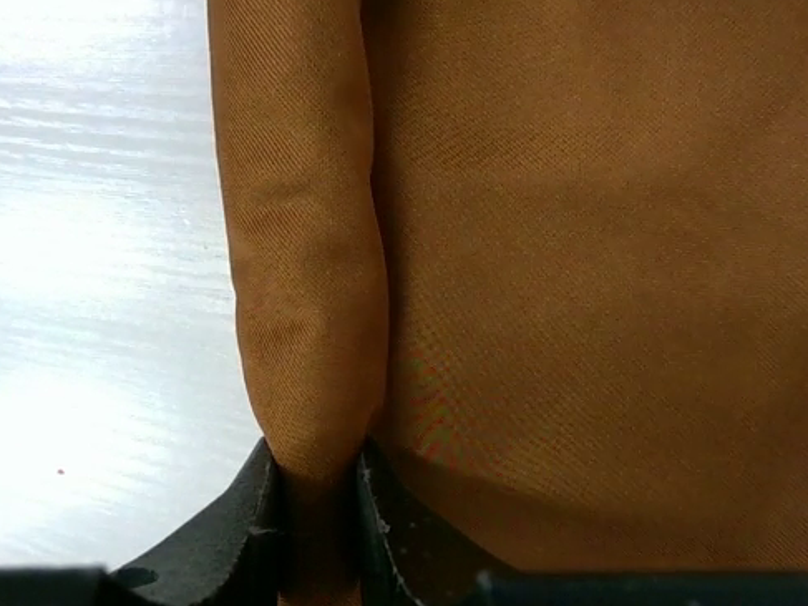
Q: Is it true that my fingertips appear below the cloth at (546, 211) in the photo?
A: yes
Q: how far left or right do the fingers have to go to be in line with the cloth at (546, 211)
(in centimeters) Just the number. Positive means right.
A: 4.3
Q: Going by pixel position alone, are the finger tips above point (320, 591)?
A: yes
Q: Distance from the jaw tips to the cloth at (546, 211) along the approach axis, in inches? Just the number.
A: 0.8
